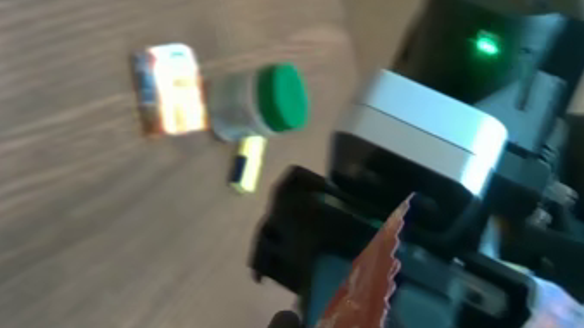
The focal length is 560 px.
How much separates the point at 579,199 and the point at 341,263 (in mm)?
119

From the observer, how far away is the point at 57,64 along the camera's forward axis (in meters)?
0.403

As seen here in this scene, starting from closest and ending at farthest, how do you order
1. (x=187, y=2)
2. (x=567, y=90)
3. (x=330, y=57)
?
(x=567, y=90) → (x=187, y=2) → (x=330, y=57)

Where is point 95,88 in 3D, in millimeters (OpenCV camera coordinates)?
(-147, -57, 432)

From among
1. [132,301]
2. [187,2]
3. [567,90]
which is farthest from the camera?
[187,2]

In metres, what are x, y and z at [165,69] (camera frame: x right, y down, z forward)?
(-0.104, -0.078, 0.468)

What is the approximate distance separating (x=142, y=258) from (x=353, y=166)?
1.080ft

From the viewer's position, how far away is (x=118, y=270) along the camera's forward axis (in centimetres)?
42.9

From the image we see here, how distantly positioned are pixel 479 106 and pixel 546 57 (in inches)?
1.27

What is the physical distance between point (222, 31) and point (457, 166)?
1.600ft

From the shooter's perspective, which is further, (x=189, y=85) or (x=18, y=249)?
(x=189, y=85)

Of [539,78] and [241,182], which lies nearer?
[539,78]

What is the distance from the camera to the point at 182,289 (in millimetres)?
492

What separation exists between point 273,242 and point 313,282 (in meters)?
0.036

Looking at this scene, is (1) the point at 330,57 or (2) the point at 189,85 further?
(1) the point at 330,57

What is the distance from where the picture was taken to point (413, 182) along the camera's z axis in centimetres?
15.5

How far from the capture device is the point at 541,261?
0.249m

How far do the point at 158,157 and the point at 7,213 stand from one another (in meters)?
0.147

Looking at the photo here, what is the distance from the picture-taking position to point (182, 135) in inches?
20.38

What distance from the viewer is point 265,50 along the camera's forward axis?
67.7 centimetres

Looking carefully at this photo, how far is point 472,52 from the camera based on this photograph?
20.9 cm

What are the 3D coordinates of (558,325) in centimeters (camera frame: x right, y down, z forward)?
(45.5, 27.5, 93.8)

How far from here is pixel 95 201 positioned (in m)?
0.419
